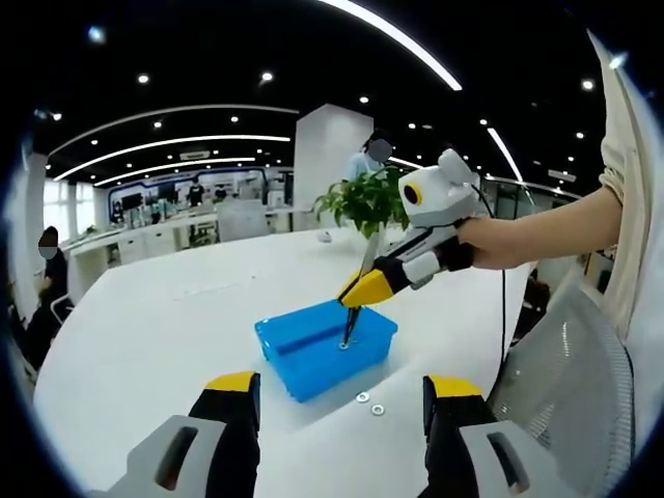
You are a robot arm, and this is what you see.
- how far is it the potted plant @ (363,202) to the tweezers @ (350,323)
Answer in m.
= 0.593
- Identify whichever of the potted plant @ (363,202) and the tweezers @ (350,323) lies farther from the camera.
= potted plant
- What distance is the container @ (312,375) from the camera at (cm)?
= 21.5
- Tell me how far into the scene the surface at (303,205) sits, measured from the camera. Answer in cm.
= 332.2
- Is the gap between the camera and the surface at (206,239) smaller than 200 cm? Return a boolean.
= False
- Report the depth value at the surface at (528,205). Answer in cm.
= 351.4
